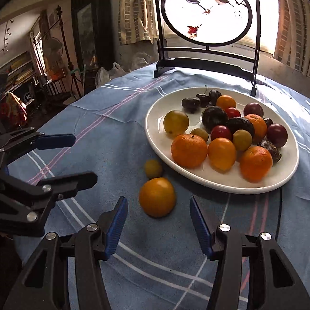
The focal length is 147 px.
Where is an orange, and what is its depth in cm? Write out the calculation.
Location: (157, 197)
Endpoints: (151, 179), (163, 216)
Apparent size = sqrt((163 - 151)**2 + (216 - 179)**2) = 39 px
Actual size ~ 3.9 cm
Depth = focal length * actual size / apparent size = 147 * 3.9 / 39 = 14.7 cm
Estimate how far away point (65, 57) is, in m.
1.388
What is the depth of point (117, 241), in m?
0.084
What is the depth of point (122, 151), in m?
0.218
